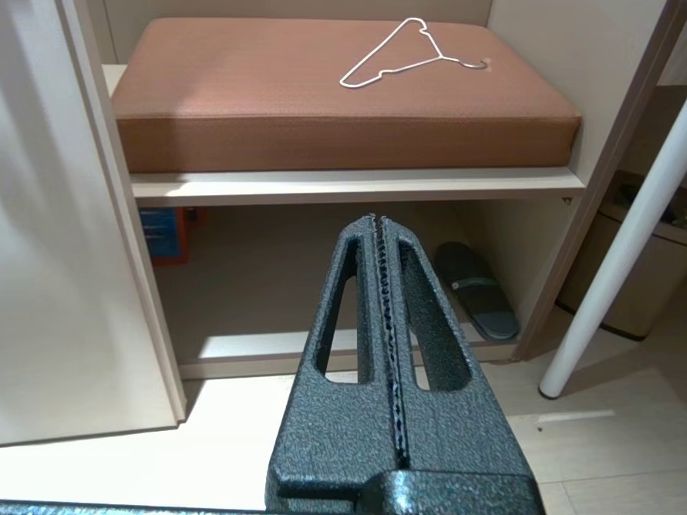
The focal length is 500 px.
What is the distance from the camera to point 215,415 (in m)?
0.885

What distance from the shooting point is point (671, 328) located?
1.127 meters

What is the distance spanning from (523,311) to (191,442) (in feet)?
2.123

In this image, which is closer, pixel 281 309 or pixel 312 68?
pixel 312 68

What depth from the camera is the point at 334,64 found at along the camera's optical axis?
820 millimetres

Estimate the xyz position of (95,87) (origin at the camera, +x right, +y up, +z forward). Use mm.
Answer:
(-250, 171, 493)

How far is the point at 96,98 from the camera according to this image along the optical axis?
0.499m

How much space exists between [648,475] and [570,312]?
36.0 cm

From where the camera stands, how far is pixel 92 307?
657 mm

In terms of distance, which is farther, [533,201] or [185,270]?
[185,270]

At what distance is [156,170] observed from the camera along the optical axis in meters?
0.704

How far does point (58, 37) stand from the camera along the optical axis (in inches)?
17.71

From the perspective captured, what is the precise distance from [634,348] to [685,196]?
1.073ft

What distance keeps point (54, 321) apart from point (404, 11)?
873 millimetres

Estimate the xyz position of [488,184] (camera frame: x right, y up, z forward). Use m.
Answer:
(0.214, 0.108, 0.749)

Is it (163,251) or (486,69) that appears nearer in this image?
(486,69)

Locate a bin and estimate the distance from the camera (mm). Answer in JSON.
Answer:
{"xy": [665, 252], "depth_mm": 957}

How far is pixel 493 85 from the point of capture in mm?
792
